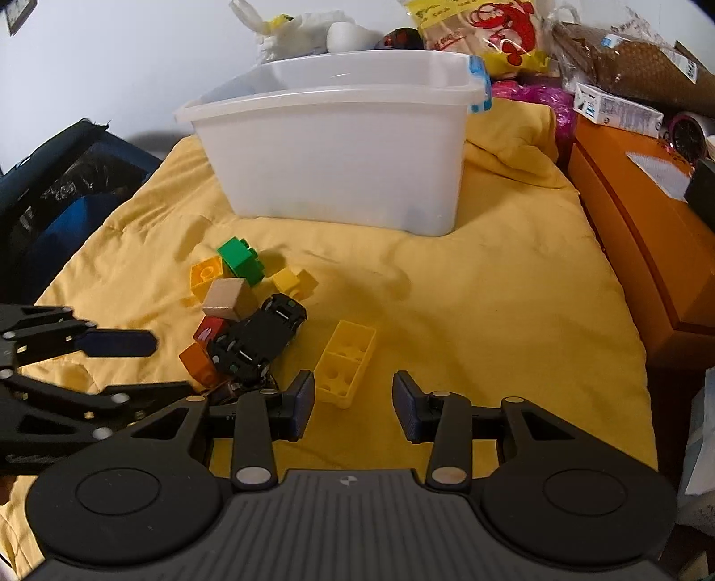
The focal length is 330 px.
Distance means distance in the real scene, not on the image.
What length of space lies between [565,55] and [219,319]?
1.728ft

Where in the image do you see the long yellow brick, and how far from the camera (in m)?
(344, 362), 0.188 m

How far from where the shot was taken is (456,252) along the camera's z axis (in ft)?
0.860

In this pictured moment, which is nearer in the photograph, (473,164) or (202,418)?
(202,418)

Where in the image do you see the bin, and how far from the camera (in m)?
(340, 157), 0.246 m

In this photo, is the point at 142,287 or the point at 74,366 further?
the point at 142,287

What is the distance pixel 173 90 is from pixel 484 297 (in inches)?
38.45

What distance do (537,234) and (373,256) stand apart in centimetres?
15.0

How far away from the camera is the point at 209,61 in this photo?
0.633 meters

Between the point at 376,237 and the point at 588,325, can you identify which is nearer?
the point at 588,325

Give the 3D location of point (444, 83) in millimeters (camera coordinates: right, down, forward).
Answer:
(97, -234, 296)

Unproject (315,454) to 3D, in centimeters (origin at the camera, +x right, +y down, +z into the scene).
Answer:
(-2.2, 8.5, 16.9)

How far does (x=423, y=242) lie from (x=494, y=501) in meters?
0.247

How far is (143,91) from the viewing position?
70.8 cm

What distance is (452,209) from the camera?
26.6 centimetres

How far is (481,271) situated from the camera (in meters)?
0.242

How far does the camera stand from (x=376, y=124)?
0.213 meters

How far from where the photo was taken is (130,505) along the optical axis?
4.0cm

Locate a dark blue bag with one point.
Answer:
(67, 192)

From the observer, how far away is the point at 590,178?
0.295m
